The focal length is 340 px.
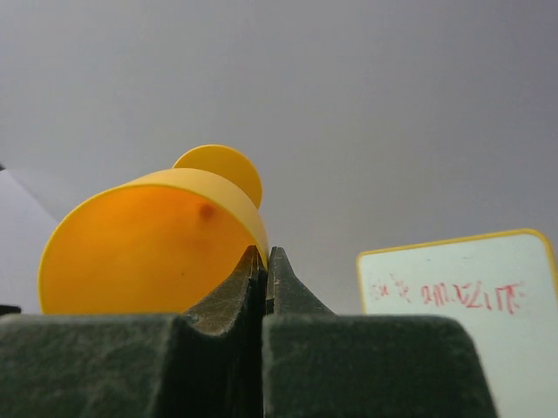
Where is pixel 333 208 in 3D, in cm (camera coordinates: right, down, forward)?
(10.9, -0.6, 72.0)

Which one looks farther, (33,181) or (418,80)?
(33,181)

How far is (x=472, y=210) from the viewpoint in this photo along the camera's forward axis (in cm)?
64.6

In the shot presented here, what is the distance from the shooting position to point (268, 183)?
0.73m

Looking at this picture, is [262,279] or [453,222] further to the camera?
[453,222]

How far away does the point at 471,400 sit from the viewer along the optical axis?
2.8cm

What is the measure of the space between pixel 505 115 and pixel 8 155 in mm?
1126

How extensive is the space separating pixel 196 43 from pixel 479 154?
55.0 centimetres

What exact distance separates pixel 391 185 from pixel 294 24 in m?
0.34

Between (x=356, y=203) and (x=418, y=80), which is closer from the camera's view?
(x=418, y=80)

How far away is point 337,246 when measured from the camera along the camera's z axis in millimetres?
759

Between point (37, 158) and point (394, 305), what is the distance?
2.973 ft

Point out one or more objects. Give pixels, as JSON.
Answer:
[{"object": "wine glass", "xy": [149, 252]}]

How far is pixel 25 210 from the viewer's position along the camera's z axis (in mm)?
916

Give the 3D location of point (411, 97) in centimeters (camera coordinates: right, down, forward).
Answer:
(22.3, -19.6, 58.5)

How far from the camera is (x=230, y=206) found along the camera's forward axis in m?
0.14

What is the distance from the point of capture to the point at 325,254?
77.7 centimetres

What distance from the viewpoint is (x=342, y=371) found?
0.097 feet
